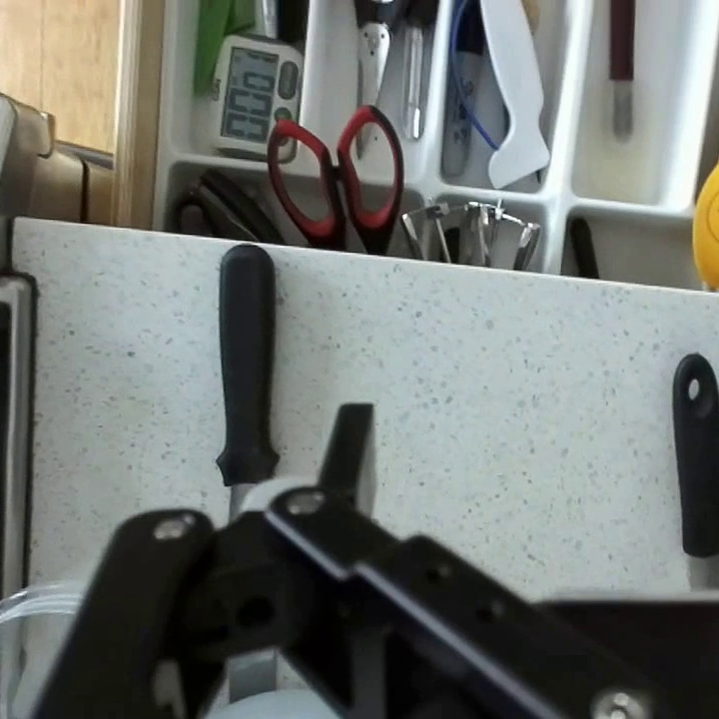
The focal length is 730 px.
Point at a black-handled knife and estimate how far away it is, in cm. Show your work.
Position in the image: (248, 273)
Edges: (222, 377), (271, 377)
Size in the image = 271 - 222 = 49 px
True size ≈ 2.6 cm
Depth = focal length × true size / size in the image = 730 × 2.6 / 49 = 38.7 cm
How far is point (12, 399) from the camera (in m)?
0.397
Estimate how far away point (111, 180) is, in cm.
49.1
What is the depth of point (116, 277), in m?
0.406
